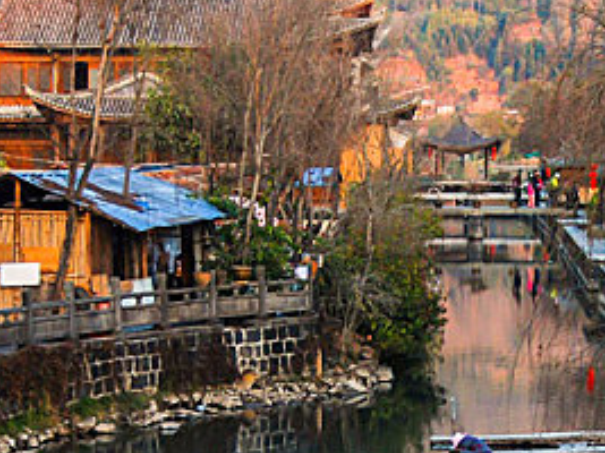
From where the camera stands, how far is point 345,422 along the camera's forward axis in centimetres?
2687

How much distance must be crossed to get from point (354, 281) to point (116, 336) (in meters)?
6.06

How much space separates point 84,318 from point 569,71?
15714 millimetres

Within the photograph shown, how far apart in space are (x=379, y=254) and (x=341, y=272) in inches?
49.9

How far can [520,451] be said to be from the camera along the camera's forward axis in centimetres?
2230

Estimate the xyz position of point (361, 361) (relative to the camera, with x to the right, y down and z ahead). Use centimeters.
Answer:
(112, 256, 3136)

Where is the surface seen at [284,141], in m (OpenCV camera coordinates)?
(-0.36, -1.69, 33.08)

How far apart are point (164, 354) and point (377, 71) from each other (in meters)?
26.5

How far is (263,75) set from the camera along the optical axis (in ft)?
107

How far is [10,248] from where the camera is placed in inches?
1130

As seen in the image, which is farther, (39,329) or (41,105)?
(41,105)

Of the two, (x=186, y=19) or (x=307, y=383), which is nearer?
(x=307, y=383)

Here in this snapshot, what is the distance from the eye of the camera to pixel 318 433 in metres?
26.0

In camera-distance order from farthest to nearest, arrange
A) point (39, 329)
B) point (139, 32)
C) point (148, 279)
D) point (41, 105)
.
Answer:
point (139, 32) > point (41, 105) > point (148, 279) > point (39, 329)

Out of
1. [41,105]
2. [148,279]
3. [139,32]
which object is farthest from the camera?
[139,32]

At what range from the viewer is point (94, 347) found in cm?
2591

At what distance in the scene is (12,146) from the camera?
164 feet

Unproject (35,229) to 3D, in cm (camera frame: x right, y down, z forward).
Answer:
(-462, 6, 2871)

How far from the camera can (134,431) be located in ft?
83.8

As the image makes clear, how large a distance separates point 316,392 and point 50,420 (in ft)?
19.6

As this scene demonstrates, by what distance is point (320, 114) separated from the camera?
3437 cm

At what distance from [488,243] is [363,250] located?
36638 mm

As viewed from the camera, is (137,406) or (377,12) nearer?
(137,406)
